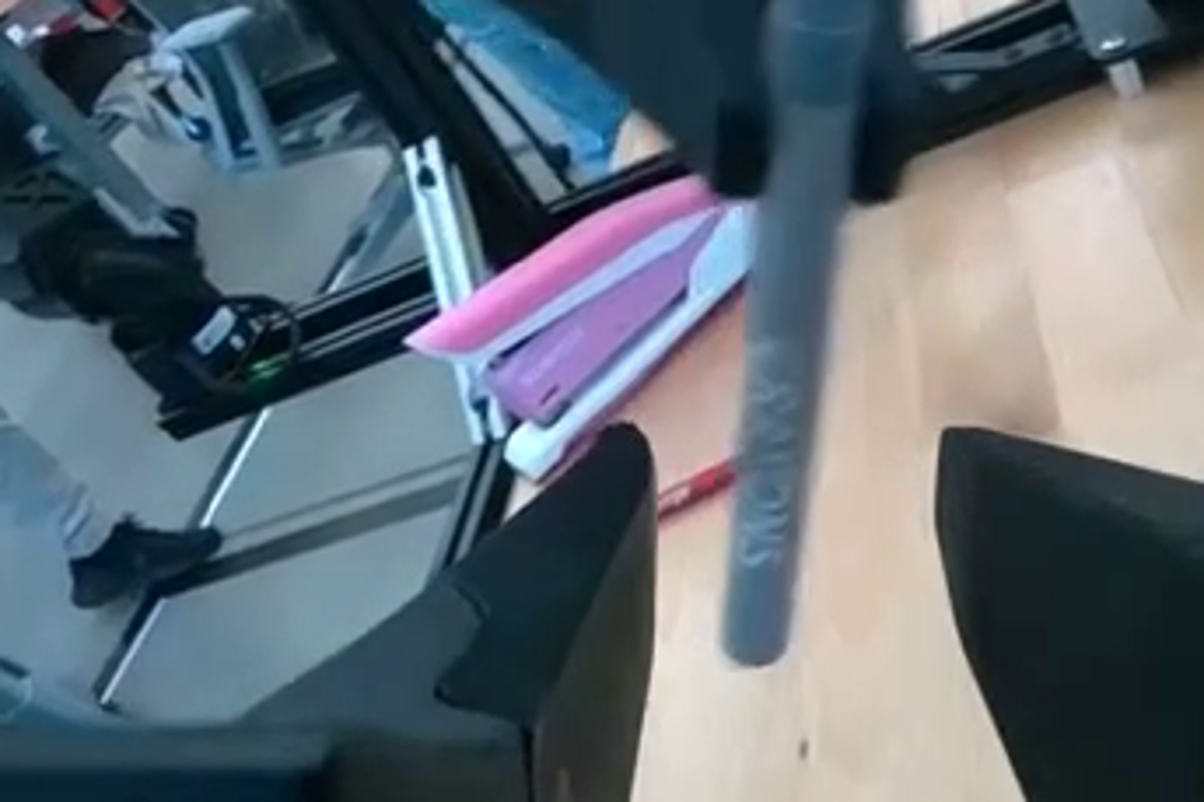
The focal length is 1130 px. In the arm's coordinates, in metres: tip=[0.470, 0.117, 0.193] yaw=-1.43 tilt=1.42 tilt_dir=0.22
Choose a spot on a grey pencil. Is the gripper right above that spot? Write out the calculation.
Grey pencil: at (785, 278)
Going straight down, the gripper lands at: (827, 458)
Gap right in the image ≈ 0.006 m (as if seen from straight overhead; perspective puts the point's pixel left of the landing spot)
Gap up in the image ≈ -0.003 m
Image right, in the arm's axes = (cos(yaw), sin(yaw)) = (cos(-1.43), sin(-1.43)) = (0.140, -0.990)
Image up, in the arm's axes = (-sin(yaw), cos(yaw)) = (0.990, 0.140)
Move = gap right * image right + gap up * image up = 0.006 * (0.140, -0.990) + (-0.003) * (0.990, 0.140) = (-0.002, -0.006) m
New position = tip + move = (0.470, 0.117) + (-0.002, -0.006) = (0.468, 0.111) m
Length of the move = sqrt((-0.002)^2 + (-0.006)^2) = 0.006 m
Lined up (within 0.02 m)? 0.006 < 0.02, so yes
